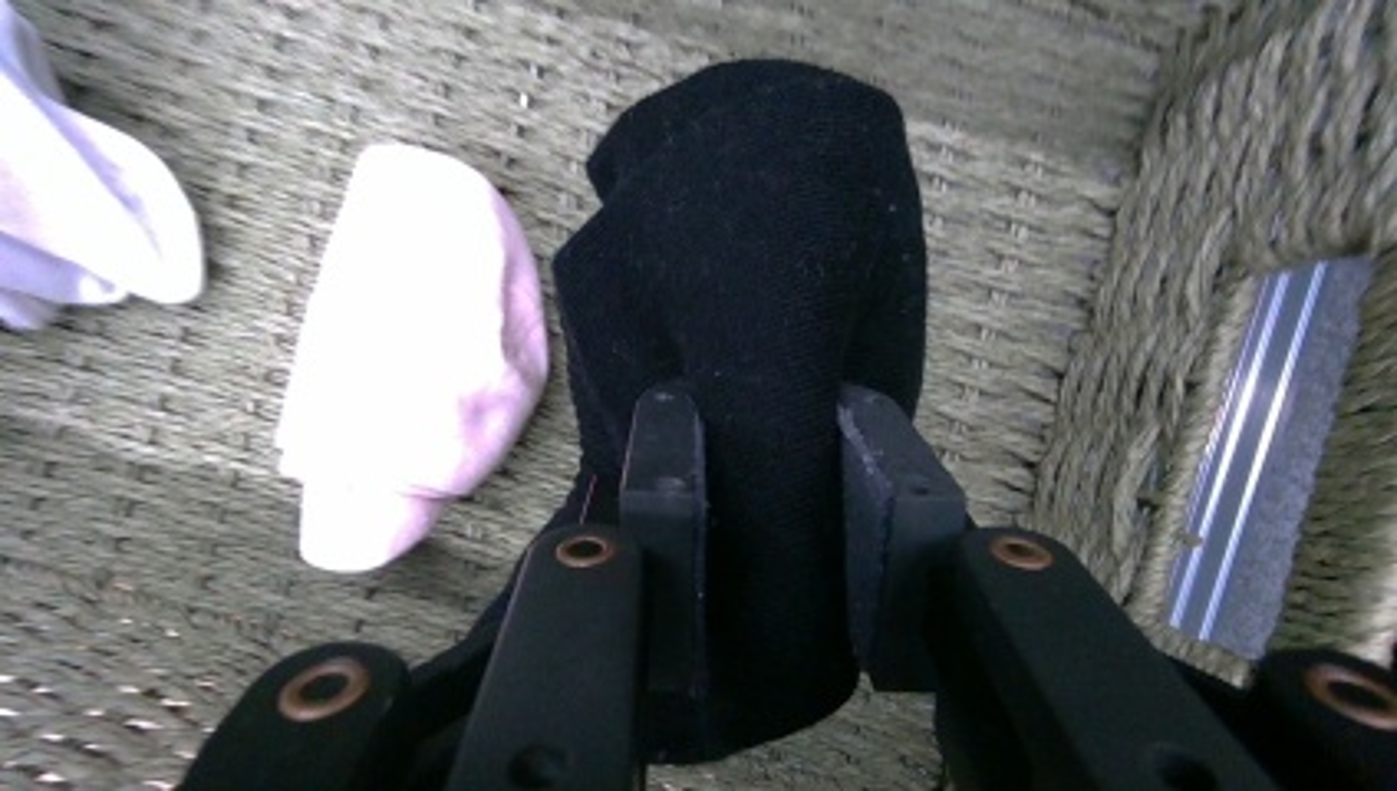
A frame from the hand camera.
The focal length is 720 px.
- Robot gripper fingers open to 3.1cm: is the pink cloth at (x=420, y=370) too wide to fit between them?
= Yes.
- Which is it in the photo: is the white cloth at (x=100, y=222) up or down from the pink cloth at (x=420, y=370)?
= up
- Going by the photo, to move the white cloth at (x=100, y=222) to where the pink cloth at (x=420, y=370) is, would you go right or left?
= right
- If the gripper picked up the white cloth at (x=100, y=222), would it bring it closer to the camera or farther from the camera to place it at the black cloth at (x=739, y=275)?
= closer
